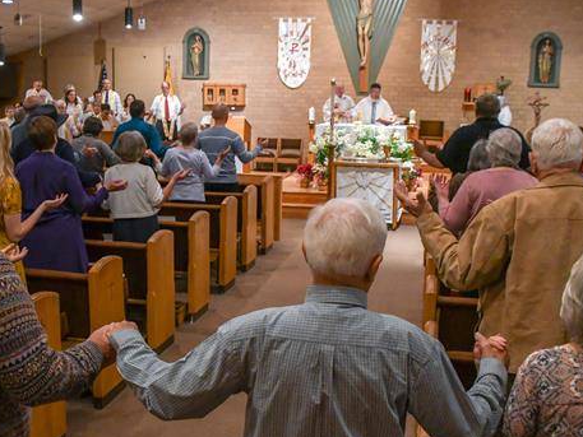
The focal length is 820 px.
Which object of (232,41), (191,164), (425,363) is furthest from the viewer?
(232,41)

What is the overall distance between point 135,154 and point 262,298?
1905mm

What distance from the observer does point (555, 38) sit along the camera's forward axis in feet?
48.8

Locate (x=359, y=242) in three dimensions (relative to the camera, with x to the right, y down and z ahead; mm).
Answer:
(133, 48, 1624)

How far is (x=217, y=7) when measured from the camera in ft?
51.7

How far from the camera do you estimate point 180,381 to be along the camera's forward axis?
1.67 metres

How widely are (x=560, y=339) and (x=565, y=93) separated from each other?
13.4m

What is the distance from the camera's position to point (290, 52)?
51.3ft

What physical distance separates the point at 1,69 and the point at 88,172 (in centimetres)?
1190

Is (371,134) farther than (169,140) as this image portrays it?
No

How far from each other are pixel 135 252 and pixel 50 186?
98 cm

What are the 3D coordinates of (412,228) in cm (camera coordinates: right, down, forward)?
(145, 13, 992)

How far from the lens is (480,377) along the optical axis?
6.00ft

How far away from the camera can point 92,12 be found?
1520cm

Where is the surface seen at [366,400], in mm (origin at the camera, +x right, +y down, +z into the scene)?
(147, 357, 1601)

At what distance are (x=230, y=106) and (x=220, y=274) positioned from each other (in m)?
9.71

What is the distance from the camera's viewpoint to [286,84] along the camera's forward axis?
51.8 ft

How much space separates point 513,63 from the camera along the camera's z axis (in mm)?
15103

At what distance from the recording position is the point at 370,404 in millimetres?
1602

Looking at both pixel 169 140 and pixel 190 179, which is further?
pixel 169 140

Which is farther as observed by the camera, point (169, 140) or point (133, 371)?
point (169, 140)

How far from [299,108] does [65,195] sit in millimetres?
11995

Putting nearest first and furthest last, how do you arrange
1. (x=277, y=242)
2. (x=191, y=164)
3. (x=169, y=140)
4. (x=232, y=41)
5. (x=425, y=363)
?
(x=425, y=363)
(x=191, y=164)
(x=277, y=242)
(x=169, y=140)
(x=232, y=41)
